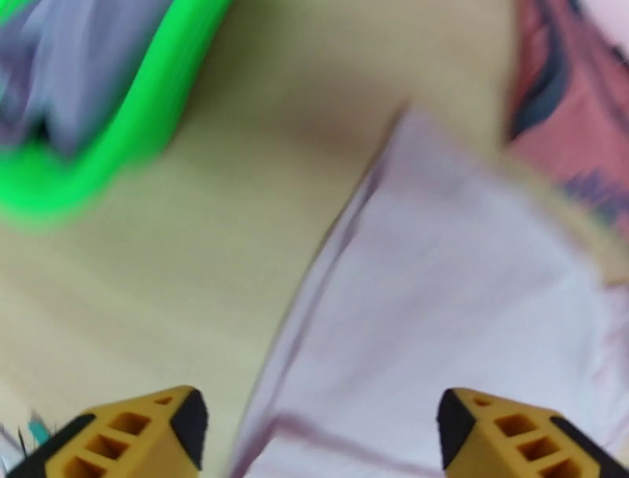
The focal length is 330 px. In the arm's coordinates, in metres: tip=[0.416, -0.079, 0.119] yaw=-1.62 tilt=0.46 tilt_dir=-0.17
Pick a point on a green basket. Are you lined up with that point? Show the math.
Green basket: pixel (175, 60)
Going straight down, the gripper lands at: (311, 320)
Error right in the image ≈ -0.058 m
Error up in the image ≈ 0.118 m
Image right, in the arm's axes = (cos(yaw), sin(yaw)) = (cos(-1.62), sin(-1.62)) = (-0.049, -0.999)
Image up, in the arm's axes = (-sin(yaw), cos(yaw)) = (0.999, -0.049)
Move = error right × image right + error up × image up = -0.058 × (-0.049, -0.999) + 0.118 × (0.999, -0.049) = (0.121, 0.052) m
Target = tip + move = (0.416, -0.079) + (0.121, 0.052) = (0.537, -0.027) m
Distance to move = √(0.121² + 0.052²) = 0.132 m
Lined up (within 0.02 m)? 0.132 ≥ 0.02, so no
